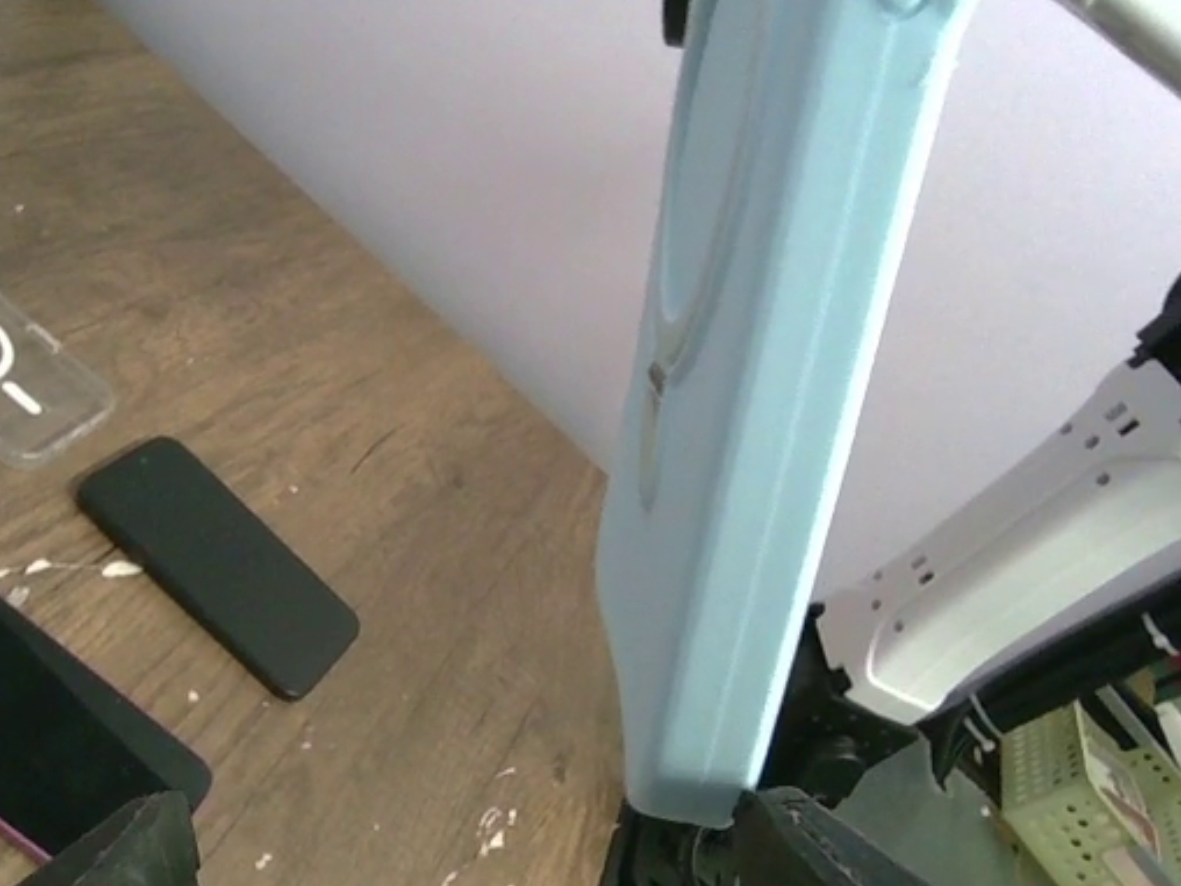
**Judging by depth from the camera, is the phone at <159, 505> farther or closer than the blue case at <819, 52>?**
farther

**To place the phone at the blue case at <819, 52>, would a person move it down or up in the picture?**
up

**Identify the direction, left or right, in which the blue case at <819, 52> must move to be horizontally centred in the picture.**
left

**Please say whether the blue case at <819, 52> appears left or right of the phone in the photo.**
right

